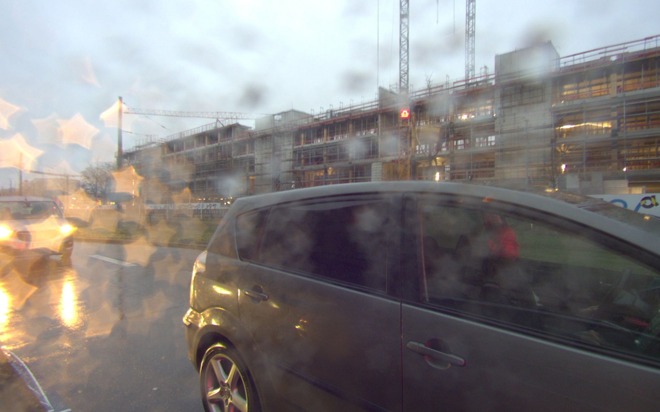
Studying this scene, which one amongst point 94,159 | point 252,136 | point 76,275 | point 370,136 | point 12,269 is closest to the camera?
point 76,275

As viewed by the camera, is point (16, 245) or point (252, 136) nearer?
point (16, 245)

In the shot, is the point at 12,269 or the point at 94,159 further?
the point at 94,159

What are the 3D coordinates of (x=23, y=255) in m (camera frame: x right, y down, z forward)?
(-7.91, 1.24, 9.06)

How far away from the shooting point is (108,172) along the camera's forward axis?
1179 inches

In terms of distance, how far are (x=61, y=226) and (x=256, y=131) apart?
2562 inches

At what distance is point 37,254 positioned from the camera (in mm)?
9325

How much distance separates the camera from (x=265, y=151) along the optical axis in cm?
7054

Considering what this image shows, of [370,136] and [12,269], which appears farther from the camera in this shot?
[370,136]

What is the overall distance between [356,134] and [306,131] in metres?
11.5

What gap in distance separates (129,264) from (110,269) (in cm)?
57

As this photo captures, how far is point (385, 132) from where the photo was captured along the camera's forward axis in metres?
54.9

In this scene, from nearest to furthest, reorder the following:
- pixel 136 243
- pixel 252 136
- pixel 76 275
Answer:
pixel 76 275
pixel 136 243
pixel 252 136

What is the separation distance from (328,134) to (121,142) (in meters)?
37.4

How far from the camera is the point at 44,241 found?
30.9 ft

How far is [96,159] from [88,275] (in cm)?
2684

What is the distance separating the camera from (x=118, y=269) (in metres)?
8.45

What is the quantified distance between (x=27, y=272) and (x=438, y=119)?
453 inches

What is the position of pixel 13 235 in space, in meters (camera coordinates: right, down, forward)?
(-8.10, 0.73, 8.95)

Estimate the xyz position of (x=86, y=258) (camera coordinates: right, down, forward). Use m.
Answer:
(-6.94, 1.46, 10.03)

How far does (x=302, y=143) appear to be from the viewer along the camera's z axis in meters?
63.8

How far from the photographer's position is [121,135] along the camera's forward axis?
26771 mm

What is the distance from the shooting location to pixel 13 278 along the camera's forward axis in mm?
8868
